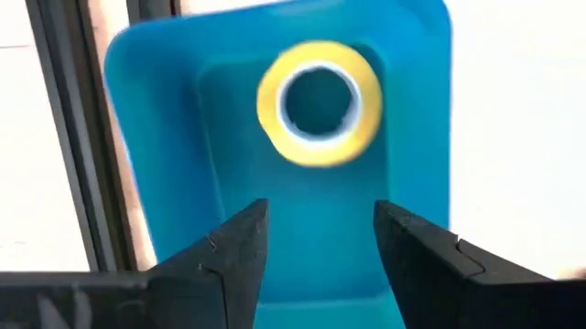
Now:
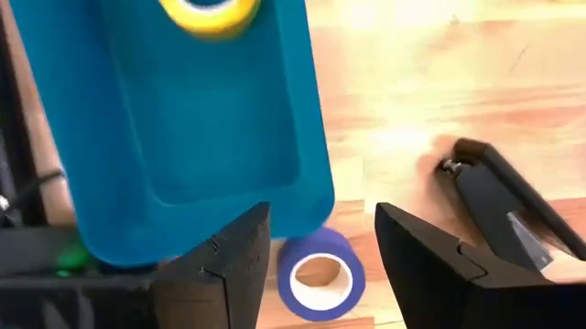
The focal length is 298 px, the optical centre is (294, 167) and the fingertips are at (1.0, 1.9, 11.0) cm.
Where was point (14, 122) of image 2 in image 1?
[120, 224]
